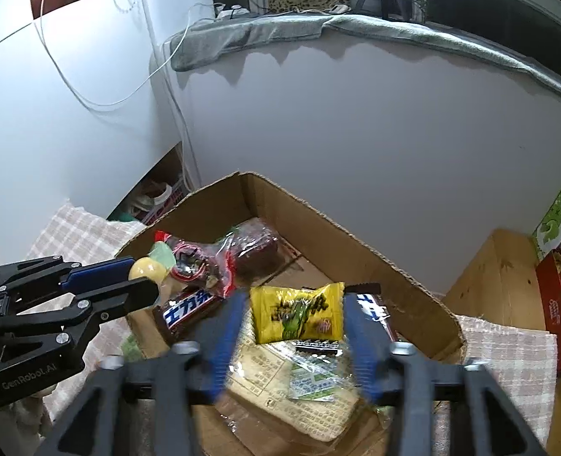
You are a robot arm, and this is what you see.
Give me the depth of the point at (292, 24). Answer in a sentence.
Its depth is about 39.6 cm.
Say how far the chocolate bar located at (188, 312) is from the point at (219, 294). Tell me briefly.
Best guess: 3.1 cm.
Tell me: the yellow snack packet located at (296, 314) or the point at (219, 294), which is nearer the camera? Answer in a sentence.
The yellow snack packet located at (296, 314) is in front.
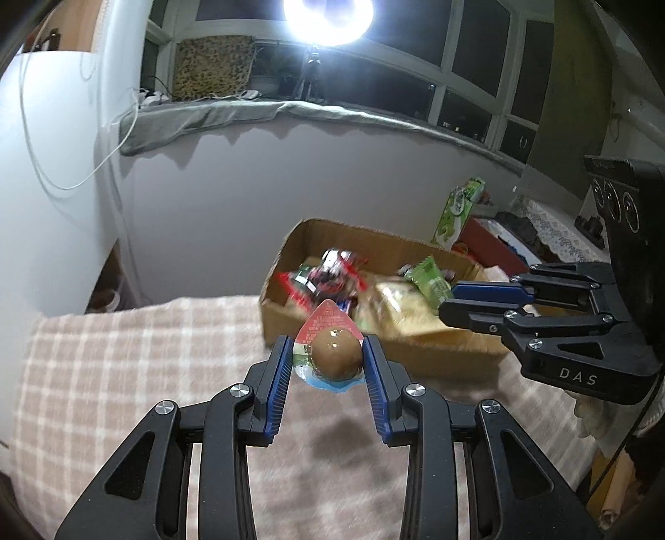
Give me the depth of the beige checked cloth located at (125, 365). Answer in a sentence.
Its depth is about 18.9 cm.
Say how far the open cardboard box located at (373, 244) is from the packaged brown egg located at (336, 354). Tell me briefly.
Best guess: 25.0 cm.
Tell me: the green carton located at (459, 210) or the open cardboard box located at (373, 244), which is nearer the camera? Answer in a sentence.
The open cardboard box is in front.
